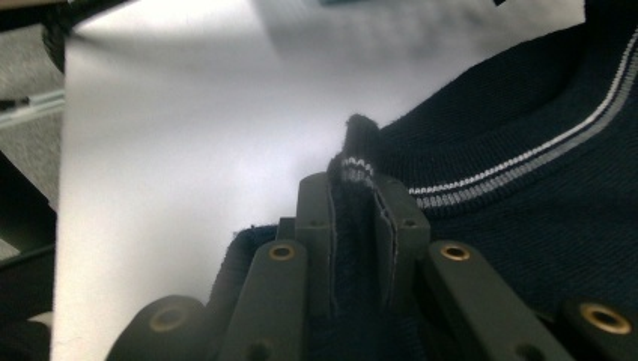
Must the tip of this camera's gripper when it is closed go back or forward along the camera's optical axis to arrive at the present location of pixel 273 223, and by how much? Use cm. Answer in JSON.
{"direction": "forward", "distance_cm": 2.3}

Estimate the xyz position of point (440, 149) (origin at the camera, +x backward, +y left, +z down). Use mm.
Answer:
(-131, -49, -12)

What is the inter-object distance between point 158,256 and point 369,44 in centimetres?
15.5

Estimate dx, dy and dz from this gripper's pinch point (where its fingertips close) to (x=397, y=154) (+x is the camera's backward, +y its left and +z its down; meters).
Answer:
(-0.017, -0.023, -0.019)

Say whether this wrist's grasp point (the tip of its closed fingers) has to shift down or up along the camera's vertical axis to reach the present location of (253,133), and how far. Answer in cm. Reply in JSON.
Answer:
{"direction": "up", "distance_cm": 3.1}

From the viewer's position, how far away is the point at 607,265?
102mm

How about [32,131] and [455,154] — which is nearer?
[455,154]

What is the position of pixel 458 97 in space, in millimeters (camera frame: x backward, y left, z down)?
(-161, -70, -41)

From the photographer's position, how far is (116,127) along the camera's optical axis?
0.159 metres

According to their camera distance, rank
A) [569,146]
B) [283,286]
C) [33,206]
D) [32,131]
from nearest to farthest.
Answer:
1. [283,286]
2. [569,146]
3. [33,206]
4. [32,131]

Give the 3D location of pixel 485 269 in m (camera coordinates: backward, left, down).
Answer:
(-0.064, -0.033, 0.018)

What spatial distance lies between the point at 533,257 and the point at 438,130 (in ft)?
0.216

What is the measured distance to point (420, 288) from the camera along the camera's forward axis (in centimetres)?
7.2

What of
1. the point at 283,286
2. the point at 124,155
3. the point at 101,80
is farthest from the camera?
the point at 101,80

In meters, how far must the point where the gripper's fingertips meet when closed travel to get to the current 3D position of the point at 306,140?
0.053

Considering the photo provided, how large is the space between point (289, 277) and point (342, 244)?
0.098 ft

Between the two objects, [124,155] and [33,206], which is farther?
[33,206]

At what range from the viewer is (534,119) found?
0.446 ft

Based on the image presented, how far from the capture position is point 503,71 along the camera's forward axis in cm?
16.6

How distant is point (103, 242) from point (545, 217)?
0.550ft

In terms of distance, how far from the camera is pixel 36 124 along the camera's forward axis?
1012 mm

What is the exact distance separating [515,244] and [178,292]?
120mm

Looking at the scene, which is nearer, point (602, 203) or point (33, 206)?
point (602, 203)

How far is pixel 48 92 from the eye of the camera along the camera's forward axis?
3.521ft

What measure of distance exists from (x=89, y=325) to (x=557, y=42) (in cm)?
25.2

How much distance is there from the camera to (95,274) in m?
0.125

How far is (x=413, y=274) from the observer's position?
3.03 inches
